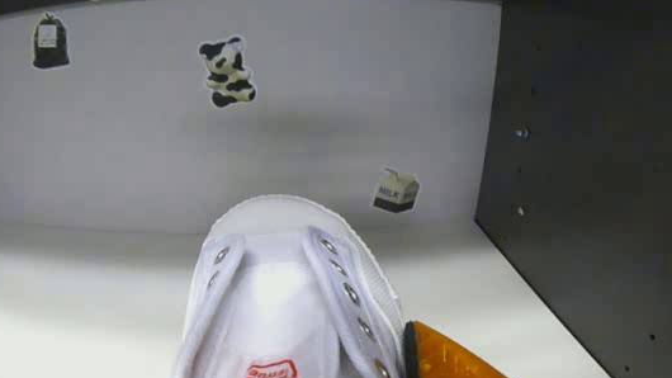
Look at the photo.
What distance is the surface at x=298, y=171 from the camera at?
Looks like 31.6 centimeters.
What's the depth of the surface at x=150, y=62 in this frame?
Close to 25.6 centimeters.
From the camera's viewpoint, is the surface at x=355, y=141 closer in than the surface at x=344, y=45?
No.
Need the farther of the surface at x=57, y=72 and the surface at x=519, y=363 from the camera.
The surface at x=57, y=72 is the farther one.
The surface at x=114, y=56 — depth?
It's 24.9 centimeters away.
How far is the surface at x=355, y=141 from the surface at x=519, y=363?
21.3 centimeters or so.
